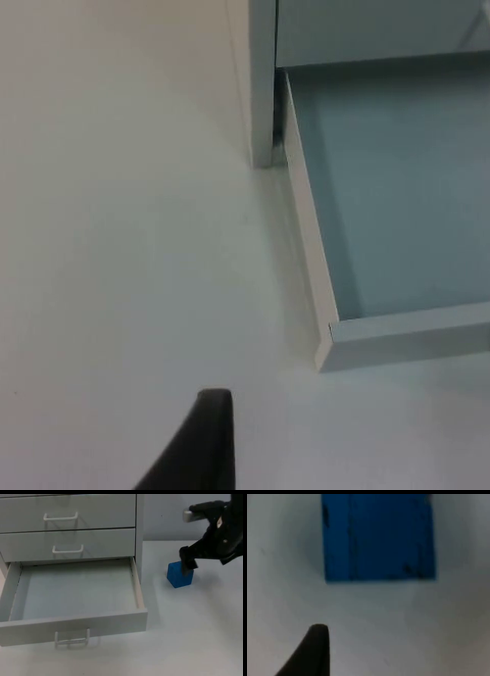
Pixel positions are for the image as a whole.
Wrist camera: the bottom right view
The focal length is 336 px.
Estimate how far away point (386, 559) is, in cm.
15.6
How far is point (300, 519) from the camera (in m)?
0.198
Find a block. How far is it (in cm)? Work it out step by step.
Position in the image: (378, 523)
Edge pixels: (322, 524), (432, 520)
Size in the image = sqrt((432 - 322)^2 + (524 - 520)^2) = 110 px
Actual size: about 5.1 cm
Depth = focal length * actual size / size in the image = 336 * 5.1 / 110 = 15.6 cm
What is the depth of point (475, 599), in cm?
19.8
